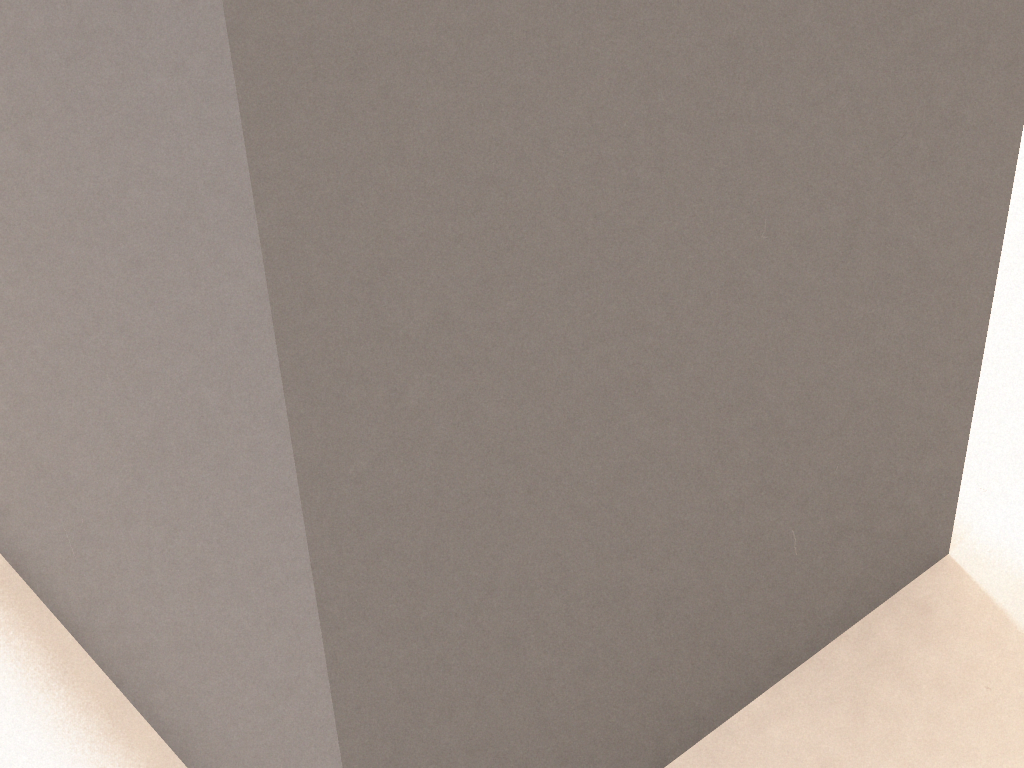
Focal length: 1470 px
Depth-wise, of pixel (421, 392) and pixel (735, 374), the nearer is pixel (421, 392).
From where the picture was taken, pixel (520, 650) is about 0.29 m away.
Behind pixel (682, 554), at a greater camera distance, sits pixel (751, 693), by 0.05 m.
